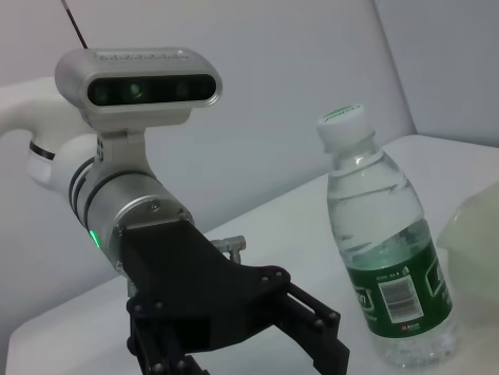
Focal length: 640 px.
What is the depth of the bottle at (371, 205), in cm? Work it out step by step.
Real span: about 17.9 cm
Edge pixels: (341, 108), (422, 364)
Apparent span = sqrt((422 - 341)^2 + (364 - 108)^2) = 269 px
Depth = focal length * real span / apparent span = 640 * 17.9 / 269 = 42.6 cm
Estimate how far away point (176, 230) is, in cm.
35.1
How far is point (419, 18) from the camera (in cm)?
76.4
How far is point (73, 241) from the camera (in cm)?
83.0
